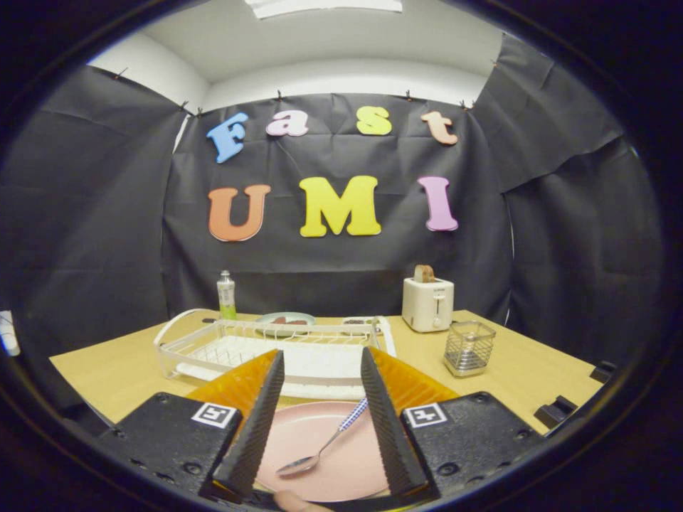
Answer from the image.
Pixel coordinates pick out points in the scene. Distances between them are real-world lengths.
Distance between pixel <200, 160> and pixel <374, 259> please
1106mm or so.
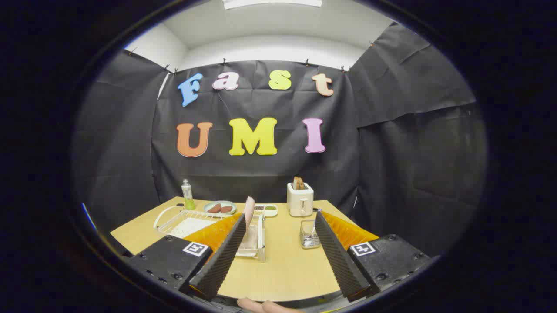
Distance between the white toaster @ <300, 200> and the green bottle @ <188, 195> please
654mm or so.
